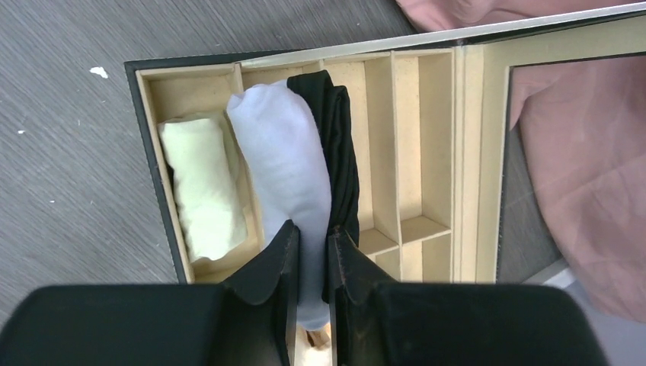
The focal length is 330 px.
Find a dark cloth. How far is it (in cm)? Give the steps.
Position in the image: (326, 97)
Edges: (313, 73), (358, 235)
Apparent size = √((358 - 313)² + (235 - 73)²) = 168 px
True size ≈ 8.0 cm
Depth = focal length × true size / apparent size = 330 × 8.0 / 168 = 15.7 cm
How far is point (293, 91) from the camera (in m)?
0.154
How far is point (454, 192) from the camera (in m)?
0.299
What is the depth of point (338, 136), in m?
0.154
